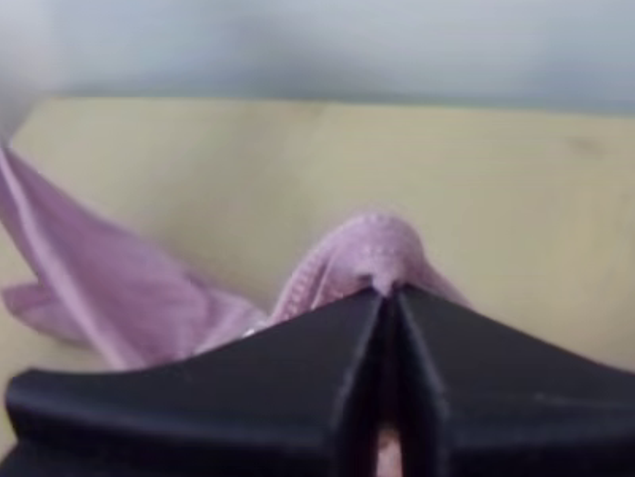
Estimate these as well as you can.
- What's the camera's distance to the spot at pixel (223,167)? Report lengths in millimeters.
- 604 mm
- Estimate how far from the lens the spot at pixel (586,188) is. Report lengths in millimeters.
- 423 mm
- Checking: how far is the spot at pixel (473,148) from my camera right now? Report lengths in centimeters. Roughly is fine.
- 49 cm
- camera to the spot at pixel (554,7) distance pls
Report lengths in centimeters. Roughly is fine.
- 45 cm
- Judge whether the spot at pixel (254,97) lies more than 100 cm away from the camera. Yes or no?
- No
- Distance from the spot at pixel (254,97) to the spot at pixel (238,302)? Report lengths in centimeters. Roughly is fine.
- 37 cm
